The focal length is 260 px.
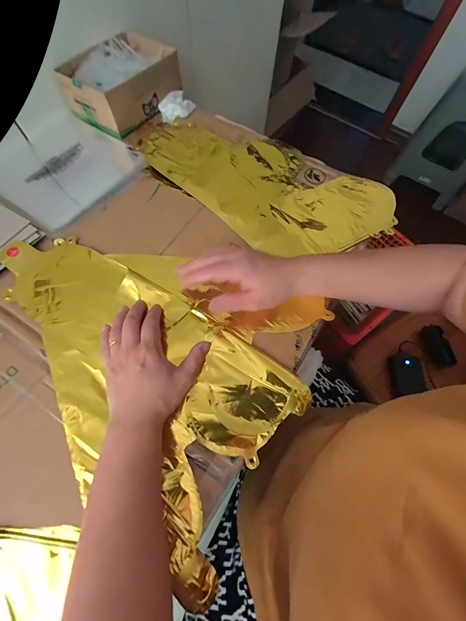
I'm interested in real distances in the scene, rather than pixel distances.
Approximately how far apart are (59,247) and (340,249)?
0.424 m

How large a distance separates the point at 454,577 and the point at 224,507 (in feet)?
1.327

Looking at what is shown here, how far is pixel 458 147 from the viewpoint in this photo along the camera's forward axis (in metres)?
1.282

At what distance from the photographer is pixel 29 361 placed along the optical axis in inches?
12.72

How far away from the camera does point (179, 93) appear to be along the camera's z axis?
52.0 centimetres

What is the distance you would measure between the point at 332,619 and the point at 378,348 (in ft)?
2.074

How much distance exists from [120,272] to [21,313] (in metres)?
0.137

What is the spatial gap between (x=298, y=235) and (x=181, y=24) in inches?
26.60

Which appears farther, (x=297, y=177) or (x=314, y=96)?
(x=314, y=96)

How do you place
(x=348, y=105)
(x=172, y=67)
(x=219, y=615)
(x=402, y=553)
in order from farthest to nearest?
(x=348, y=105) > (x=172, y=67) > (x=219, y=615) > (x=402, y=553)

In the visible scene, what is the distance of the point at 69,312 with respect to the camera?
34.6cm

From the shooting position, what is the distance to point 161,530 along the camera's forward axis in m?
0.255

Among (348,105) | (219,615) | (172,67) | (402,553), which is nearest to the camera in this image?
(402,553)

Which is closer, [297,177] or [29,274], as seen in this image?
[29,274]

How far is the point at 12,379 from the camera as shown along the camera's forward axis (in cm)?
31.6

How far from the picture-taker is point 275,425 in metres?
0.303

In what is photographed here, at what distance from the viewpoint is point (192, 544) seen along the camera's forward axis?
26.0cm

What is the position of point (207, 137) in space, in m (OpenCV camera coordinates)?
(-0.048, -0.321, 0.485)

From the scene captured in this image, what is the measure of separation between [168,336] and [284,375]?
155 millimetres

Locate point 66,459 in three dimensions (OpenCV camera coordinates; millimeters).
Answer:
(-179, 160, 282)

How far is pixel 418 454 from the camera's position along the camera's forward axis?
17.6 cm

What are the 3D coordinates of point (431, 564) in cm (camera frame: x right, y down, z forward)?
(10.4, 13.4, 13.8)

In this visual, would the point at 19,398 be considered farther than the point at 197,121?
No
